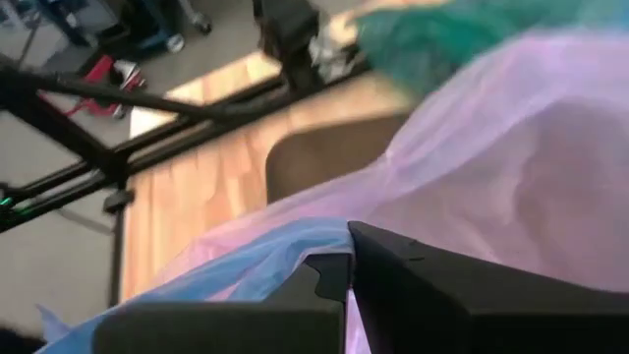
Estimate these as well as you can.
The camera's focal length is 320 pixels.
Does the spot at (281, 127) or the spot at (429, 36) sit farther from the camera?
The farther one is the spot at (281, 127).
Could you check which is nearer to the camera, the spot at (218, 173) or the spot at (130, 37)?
Closer: the spot at (218, 173)
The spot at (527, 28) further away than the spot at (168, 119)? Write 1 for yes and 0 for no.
0
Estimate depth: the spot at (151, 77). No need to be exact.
Around 211 centimetres.
